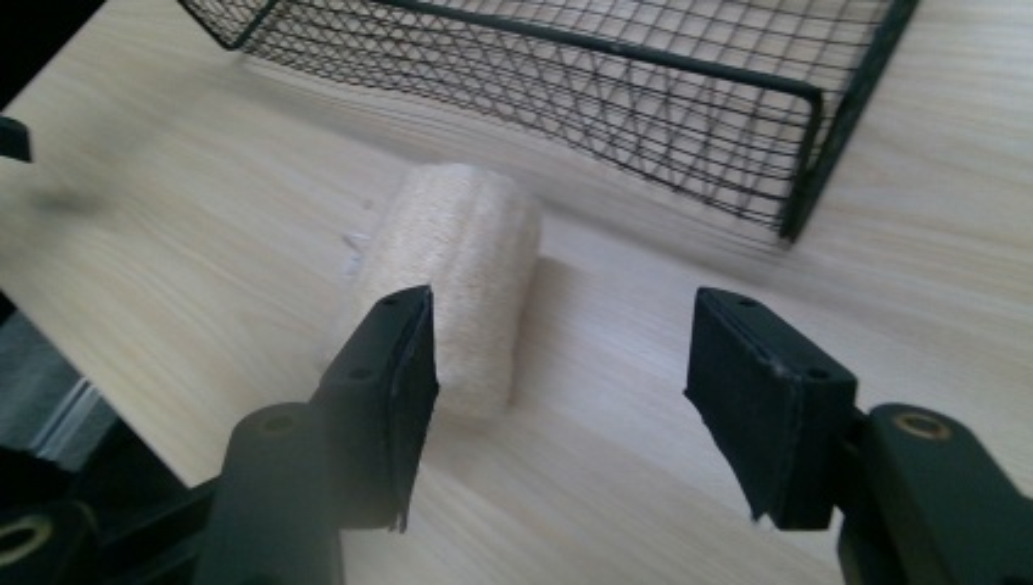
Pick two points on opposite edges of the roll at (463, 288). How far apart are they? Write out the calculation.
Physical size ≈ 5.5 cm
Opposite edges: (366, 251), (521, 311)
Size in the image = √((521 - 366)² + (311 - 251)²) = 166 px
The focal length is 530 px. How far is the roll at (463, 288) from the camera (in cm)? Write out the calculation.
Depth = focal length · physical size / size in the image = 530 · 5.5 / 166 = 17.6 cm
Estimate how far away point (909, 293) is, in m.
0.176
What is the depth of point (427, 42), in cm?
30.2
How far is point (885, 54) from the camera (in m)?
0.210
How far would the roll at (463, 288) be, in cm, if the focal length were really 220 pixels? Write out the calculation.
Depth = focal length · physical size / size in the image = 220 · 5.5 / 166 = 7.3 cm
